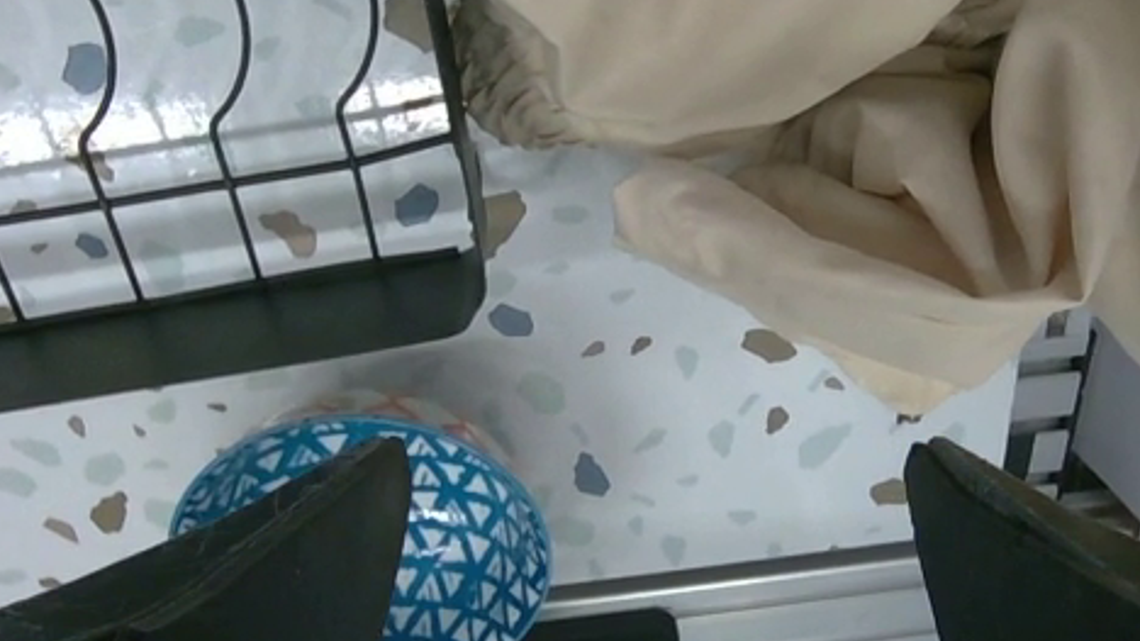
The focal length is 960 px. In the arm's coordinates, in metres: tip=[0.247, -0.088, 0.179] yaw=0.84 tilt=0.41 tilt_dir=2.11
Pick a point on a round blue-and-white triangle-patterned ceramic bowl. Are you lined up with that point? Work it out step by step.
Round blue-and-white triangle-patterned ceramic bowl: pixel (473, 583)
Where the gripper would land: (605, 221)
Offset right in the image ≈ -0.048 m
Offset up in the image ≈ -0.158 m
Image right, in the arm's axes = (cos(yaw), sin(yaw)) = (cos(0.84), sin(0.84)) = (0.667, 0.745)
Image up, in the arm's axes = (-sin(yaw), cos(yaw)) = (-0.745, 0.667)
Move = offset right × image right + offset up × image up = -0.048 × (0.667, 0.745) + (-0.158) × (-0.745, 0.667) = (0.086, -0.141) m
Goal = tip + move = (0.247, -0.088) + (0.086, -0.141) = (0.333, -0.229) m
Distance to move = √(0.086² + (-0.141)²) = 0.165 m
Lined up (within 0.02 m)? 0.165 ≥ 0.02, so no
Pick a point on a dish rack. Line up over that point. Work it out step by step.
Dish rack: pixel (169, 152)
Where the gripper would land: (605, 221)
Offset right in the image ≈ -0.126 m
Offset up in the image ≈ 0.000 m
Image right, in the arm's axes = (cos(yaw), sin(yaw)) = (cos(0.84), sin(0.84)) = (0.667, 0.745)
Image up, in the arm's axes = (-sin(yaw), cos(yaw)) = (-0.745, 0.667)
Move = offset right × image right + offset up × image up = -0.126 × (0.667, 0.745) + 0.000 × (-0.745, 0.667) = (-0.084, -0.094) m
Goal = tip + move = (0.247, -0.088) + (-0.084, -0.094) = (0.163, -0.182) m
Distance to move = √((-0.084)² + (-0.094)²) = 0.126 m
Lined up before the move (within 0.02 m)? 0.126 ≥ 0.02, so no
